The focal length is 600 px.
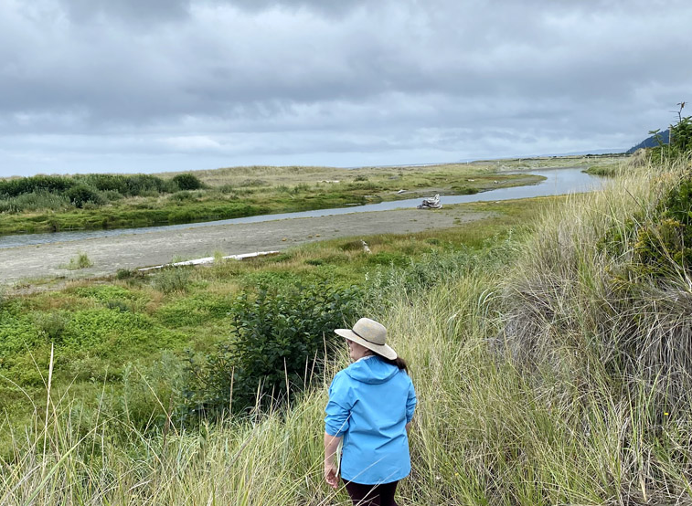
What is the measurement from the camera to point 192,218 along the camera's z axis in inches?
1764

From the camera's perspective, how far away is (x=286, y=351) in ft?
25.6

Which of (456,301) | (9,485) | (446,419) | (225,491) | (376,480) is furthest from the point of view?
(456,301)

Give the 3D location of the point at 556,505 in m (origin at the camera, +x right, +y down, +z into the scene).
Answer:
(1.21, 1.47, 3.66)

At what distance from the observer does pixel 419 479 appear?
4734 mm

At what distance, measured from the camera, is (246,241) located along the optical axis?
28603 millimetres

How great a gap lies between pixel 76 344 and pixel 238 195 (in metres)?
53.3

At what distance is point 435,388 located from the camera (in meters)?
5.41

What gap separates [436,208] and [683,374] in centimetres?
3844

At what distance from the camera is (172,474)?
3283 mm

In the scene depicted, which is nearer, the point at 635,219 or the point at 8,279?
the point at 635,219

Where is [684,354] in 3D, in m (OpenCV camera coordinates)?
(2.42, 0.73, 4.57)

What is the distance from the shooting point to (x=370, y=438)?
3931 mm

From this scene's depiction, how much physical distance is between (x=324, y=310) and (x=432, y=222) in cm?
2532

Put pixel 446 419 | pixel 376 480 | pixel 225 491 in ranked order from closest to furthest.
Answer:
pixel 225 491 → pixel 376 480 → pixel 446 419

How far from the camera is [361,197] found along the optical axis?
2451 inches

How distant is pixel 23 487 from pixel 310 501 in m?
2.20

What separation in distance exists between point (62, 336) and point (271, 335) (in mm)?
5969

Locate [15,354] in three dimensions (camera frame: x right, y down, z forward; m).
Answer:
(-6.08, 1.88, 10.49)

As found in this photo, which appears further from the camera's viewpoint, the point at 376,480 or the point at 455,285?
the point at 455,285

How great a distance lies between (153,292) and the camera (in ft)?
51.0

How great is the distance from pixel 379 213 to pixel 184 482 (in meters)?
38.3

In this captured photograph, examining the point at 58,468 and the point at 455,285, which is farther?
the point at 455,285
